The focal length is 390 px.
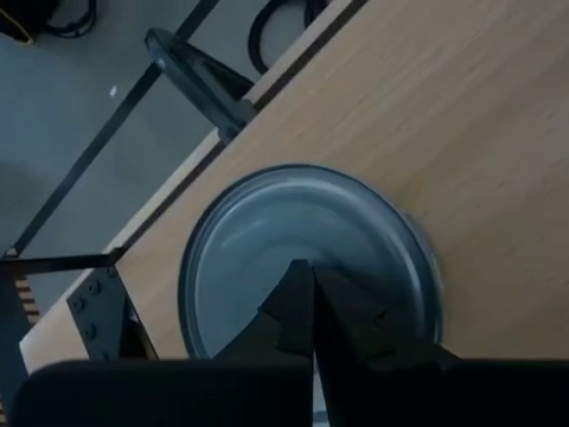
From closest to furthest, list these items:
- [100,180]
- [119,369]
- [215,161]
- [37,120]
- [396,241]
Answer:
[119,369], [396,241], [215,161], [100,180], [37,120]

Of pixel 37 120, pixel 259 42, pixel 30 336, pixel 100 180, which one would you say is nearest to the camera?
pixel 30 336

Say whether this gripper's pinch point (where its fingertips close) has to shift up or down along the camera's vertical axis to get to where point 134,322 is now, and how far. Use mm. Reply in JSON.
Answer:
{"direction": "down", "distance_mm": 45}

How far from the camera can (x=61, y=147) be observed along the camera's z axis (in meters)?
1.754

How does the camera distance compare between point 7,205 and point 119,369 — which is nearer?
point 119,369

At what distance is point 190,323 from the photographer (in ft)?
0.492

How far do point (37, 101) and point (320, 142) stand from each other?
2168mm

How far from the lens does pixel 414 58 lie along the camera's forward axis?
13.0 cm

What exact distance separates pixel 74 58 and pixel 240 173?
76.86 inches

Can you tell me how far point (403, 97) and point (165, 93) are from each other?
1.471m

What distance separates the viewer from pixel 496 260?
0.117 metres

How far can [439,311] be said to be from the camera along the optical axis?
0.373 feet

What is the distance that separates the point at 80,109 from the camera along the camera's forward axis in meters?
1.696

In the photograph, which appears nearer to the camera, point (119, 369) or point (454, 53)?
point (119, 369)

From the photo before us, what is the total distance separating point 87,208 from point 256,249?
1741 millimetres

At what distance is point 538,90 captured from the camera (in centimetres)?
11.4

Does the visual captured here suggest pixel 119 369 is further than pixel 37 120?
No

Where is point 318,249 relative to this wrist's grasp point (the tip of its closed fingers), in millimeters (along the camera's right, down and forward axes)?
(2, -8, 16)

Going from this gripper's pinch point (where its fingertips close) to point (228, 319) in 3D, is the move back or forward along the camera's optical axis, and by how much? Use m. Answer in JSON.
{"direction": "forward", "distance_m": 0.031}

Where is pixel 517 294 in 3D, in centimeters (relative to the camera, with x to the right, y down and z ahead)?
(7.0, 2.4, 11.5)

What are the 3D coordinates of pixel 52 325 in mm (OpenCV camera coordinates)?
(-183, 88, 298)

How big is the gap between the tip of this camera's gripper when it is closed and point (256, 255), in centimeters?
3.4

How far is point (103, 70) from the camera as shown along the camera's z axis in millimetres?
1628

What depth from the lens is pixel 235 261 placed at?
142 millimetres

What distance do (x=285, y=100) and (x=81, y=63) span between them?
1907mm

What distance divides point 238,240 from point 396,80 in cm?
7.9

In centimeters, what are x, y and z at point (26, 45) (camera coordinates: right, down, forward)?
(-130.4, -84.7, 191.4)
